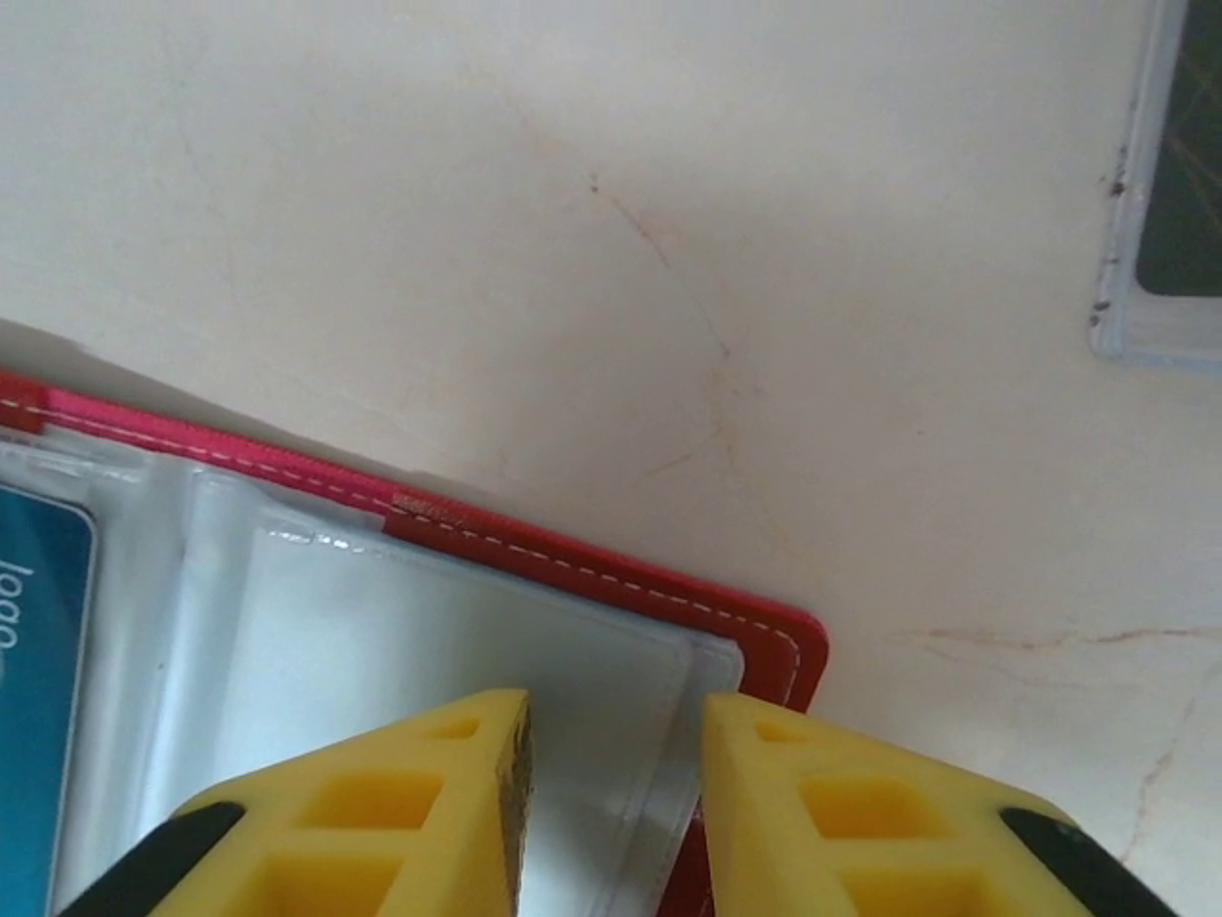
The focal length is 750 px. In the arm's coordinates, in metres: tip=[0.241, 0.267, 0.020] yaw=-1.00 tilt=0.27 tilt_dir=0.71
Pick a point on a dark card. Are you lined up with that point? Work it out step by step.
Dark card: pixel (1165, 191)
Where the gripper would land: (619, 707)
Error right in the image ≈ 0.061 m
Error up in the image ≈ 0.064 m
Image right, in the arm's axes = (cos(yaw), sin(yaw)) = (cos(-1.00), sin(-1.00)) = (0.540, -0.841)
Image up, in the arm's axes = (-sin(yaw), cos(yaw)) = (0.841, 0.540)
Move = error right * image right + error up * image up = 0.061 * (0.540, -0.841) + 0.064 * (0.841, 0.540) = (0.087, -0.017) m
New position = tip + move = (0.241, 0.267) + (0.087, -0.017) = (0.328, 0.250) m
Distance to move = sqrt(0.087^2 + (-0.017)^2) = 0.089 m
Lined up (within 0.02 m)? 0.089 >= 0.02, so no
